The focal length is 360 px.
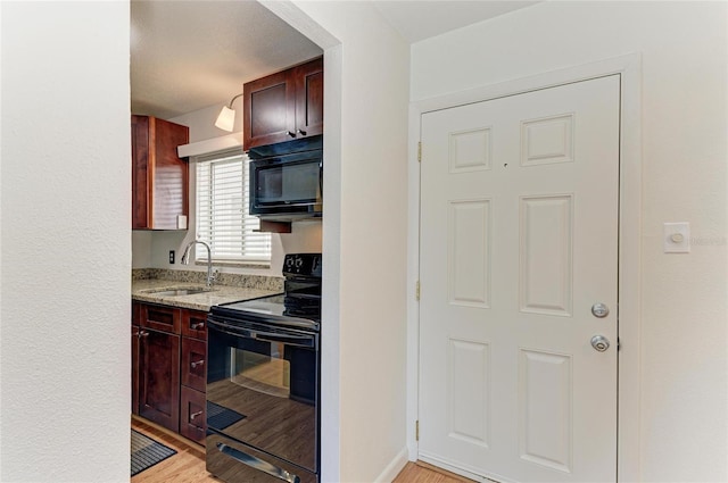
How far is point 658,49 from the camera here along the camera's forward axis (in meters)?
1.48

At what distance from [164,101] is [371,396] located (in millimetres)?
2723

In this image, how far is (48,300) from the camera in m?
0.68

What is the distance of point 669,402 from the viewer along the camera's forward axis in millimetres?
1456

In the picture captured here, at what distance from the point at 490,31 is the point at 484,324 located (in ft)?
4.93

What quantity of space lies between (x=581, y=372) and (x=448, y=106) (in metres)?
1.46

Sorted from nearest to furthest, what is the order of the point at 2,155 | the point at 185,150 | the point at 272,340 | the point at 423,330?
the point at 2,155, the point at 272,340, the point at 423,330, the point at 185,150

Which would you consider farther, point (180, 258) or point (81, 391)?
point (180, 258)

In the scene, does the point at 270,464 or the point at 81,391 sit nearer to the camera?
the point at 81,391

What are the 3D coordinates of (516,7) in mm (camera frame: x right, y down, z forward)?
(739, -1131, 1738)

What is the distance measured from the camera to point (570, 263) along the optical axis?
65.2 inches

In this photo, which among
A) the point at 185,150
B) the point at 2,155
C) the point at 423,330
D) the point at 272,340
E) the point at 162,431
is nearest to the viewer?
the point at 2,155

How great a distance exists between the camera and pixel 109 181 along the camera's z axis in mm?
767

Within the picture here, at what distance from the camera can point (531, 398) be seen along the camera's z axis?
1748 mm

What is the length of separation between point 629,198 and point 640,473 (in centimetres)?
116

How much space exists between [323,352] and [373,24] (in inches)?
61.9

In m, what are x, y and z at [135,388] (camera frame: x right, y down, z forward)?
(-1.58, 1.02, 2.49)

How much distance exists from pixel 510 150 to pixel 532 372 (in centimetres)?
109

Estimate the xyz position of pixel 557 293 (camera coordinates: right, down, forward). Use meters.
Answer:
(0.91, 0.24, 1.68)

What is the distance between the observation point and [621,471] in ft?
5.06

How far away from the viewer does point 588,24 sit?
1.61 m

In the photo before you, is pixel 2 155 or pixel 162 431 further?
pixel 162 431

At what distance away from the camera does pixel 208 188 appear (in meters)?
3.05
